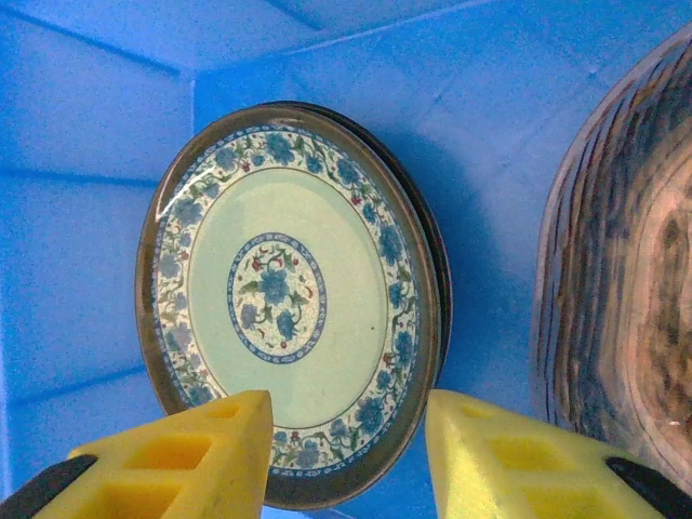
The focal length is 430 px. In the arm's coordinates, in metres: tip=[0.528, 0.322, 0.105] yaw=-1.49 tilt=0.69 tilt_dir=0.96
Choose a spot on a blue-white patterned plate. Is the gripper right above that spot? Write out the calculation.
Blue-white patterned plate: at (287, 304)
Where the gripper would land: (427, 361)
Gap right in the image ≈ -0.060 m
Gap up in the image ≈ 0.011 m
Image right, in the arm's axes = (cos(yaw), sin(yaw)) = (cos(-1.49), sin(-1.49)) = (0.081, -0.997)
Image up, in the arm's axes = (-sin(yaw), cos(yaw)) = (0.997, 0.081)
Move = gap right × image right + gap up × image up = -0.060 × (0.081, -0.997) + 0.011 × (0.997, 0.081) = (0.006, 0.061) m
Goal = tip + move = (0.528, 0.322) + (0.006, 0.061) = (0.534, 0.383) m
Distance to move = √(0.006² + 0.061²) = 0.061 m
Lined up (within 0.02 m)? 0.061 ≥ 0.02, so no
